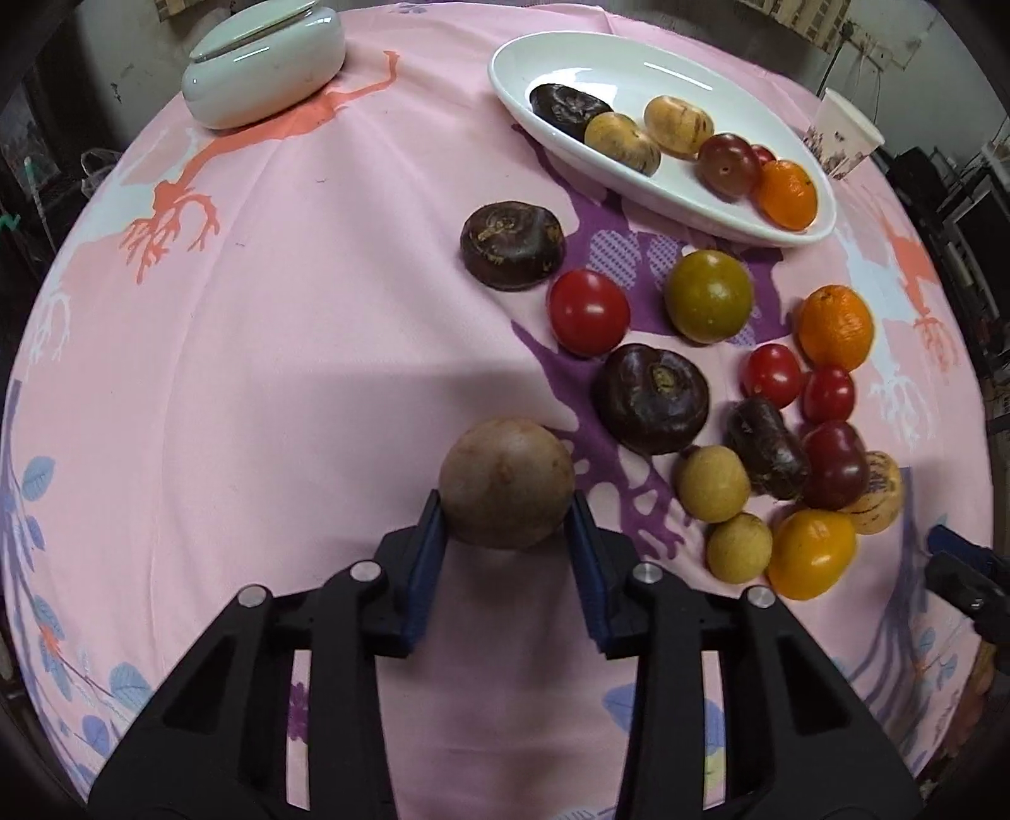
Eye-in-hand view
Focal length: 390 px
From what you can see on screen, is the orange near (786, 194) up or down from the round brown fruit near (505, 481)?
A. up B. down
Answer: A
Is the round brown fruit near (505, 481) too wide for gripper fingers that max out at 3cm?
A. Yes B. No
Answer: A
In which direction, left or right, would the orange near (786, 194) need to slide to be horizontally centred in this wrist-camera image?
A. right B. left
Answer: B
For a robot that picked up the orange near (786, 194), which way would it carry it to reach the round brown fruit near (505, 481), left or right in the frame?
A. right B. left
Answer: B
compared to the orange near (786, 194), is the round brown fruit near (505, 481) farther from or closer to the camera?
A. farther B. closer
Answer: B
